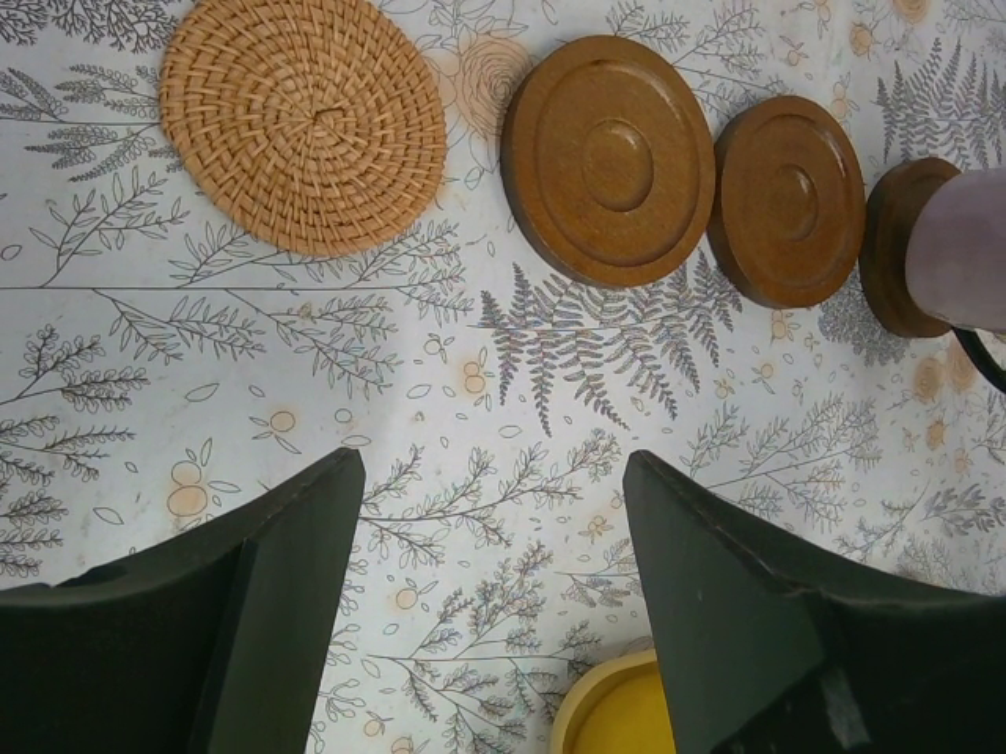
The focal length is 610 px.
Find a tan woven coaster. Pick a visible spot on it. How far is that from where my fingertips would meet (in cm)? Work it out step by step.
Where the fingertips would meet: pixel (491, 462), depth: about 14.9 cm
Tan woven coaster: pixel (302, 113), depth: about 21.8 cm
Ahead = object depth - fingertip depth = 21.8 - 14.9 = 6.9 cm
Right of the fingertips: about -7.0 cm
Down from the fingertips: about -11.6 cm
Distance = sqrt(ahead^2 + right^2 + down^2) = sqrt(6.9^2 + (-7.0)^2 + (-11.6)^2) = 15.2 cm
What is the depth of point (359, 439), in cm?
23.9
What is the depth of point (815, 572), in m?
0.08
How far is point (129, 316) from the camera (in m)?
0.20
